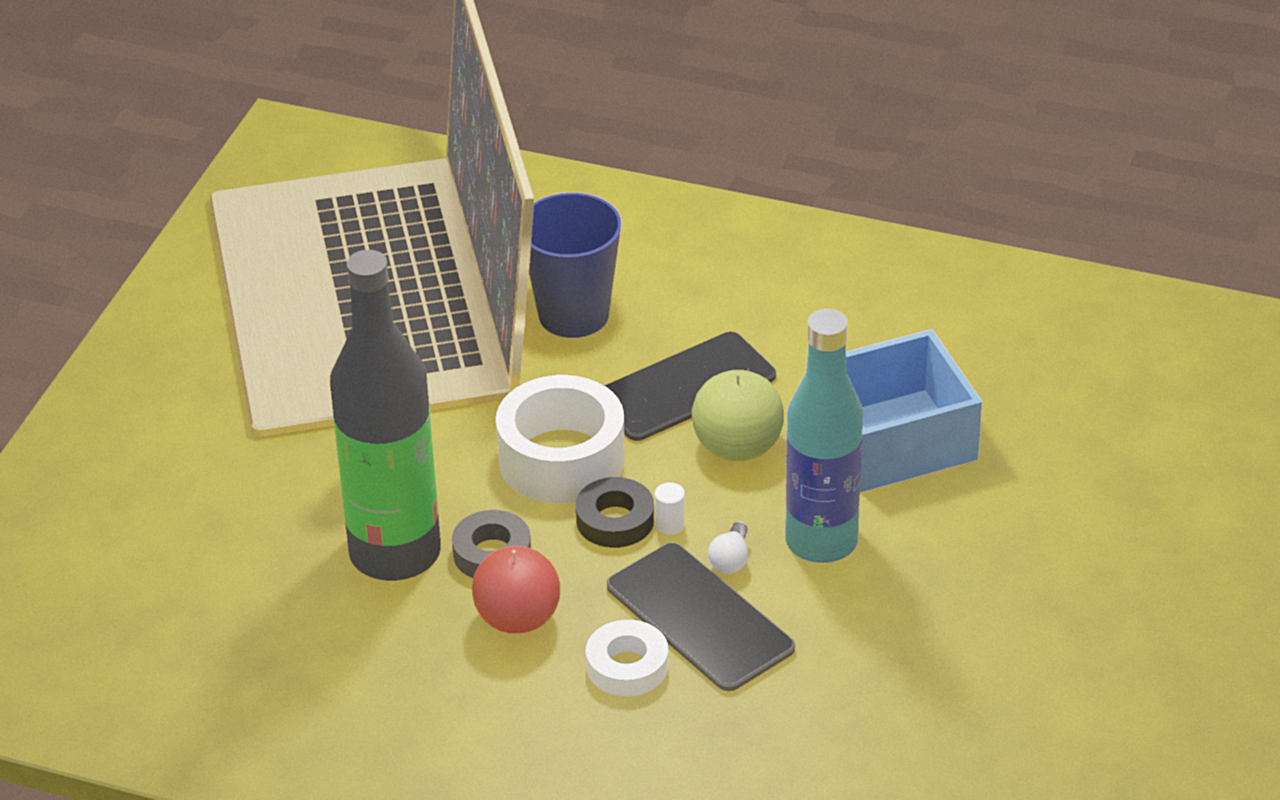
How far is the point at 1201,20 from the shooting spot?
14.621 ft

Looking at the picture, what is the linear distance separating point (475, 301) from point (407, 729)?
0.50 metres

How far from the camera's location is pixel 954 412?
2.59 metres

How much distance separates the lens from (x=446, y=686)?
245.4cm

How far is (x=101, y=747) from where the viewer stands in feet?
7.92

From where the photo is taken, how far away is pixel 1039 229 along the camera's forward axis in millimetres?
4111

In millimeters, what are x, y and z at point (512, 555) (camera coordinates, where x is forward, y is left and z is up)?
(2469, 100, -122)

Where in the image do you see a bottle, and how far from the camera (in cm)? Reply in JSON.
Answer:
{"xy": [824, 449], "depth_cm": 246.5}

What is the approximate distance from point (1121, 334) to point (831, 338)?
44.1 cm

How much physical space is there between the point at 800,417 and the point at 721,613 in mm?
171

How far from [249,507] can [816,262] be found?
22.60 inches

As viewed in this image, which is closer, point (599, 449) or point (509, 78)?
point (599, 449)

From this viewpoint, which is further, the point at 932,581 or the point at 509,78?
the point at 509,78

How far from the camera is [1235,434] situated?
2.65 m

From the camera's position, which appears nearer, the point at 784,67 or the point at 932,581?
the point at 932,581

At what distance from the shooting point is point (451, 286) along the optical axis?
2.80 metres

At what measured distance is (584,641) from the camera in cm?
248.7

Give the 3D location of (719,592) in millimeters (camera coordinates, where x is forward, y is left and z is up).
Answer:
(2513, -64, -154)
